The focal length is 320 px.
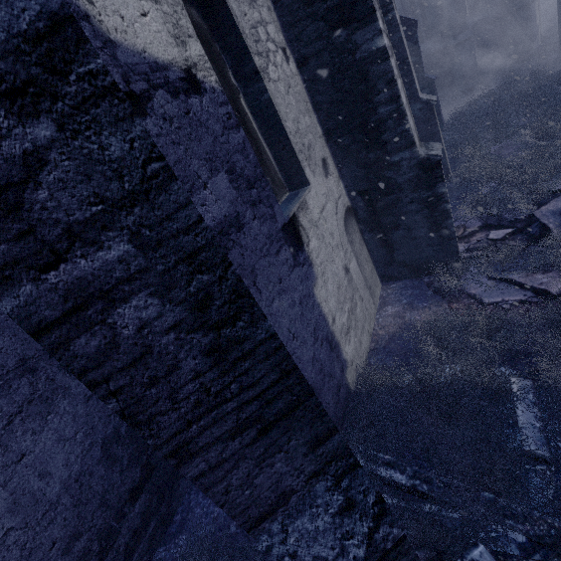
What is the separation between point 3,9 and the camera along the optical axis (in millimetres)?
738

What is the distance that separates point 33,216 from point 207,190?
6.21 feet

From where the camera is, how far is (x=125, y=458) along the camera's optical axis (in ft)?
13.3

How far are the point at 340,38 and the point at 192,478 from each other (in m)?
5.27

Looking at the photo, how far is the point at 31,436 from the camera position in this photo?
3.29 metres

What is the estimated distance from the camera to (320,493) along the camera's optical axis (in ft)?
5.06

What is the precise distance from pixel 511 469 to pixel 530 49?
2036 centimetres

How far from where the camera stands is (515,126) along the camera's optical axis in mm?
9534

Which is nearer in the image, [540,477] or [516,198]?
[540,477]

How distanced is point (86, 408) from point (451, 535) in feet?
13.1

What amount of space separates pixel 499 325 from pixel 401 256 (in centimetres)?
215

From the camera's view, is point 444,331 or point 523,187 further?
point 523,187

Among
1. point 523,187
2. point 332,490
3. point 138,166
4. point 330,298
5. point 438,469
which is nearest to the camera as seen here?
point 138,166

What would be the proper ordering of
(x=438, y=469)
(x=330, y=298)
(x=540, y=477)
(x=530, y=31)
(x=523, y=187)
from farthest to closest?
(x=530, y=31), (x=523, y=187), (x=330, y=298), (x=438, y=469), (x=540, y=477)

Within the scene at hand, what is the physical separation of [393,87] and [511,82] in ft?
40.8

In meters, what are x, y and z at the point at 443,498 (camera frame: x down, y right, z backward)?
(2.06, 1.53, -3.06)

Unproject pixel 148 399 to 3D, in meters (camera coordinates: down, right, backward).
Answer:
(0.42, -0.47, -1.12)

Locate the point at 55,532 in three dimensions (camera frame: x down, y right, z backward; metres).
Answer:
(2.65, -2.37, -3.32)

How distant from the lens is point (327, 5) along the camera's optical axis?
4.18 metres

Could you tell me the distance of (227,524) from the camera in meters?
4.05

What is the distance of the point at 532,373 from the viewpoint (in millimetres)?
3630

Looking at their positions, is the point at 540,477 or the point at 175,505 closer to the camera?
the point at 540,477

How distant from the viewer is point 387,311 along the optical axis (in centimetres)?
589
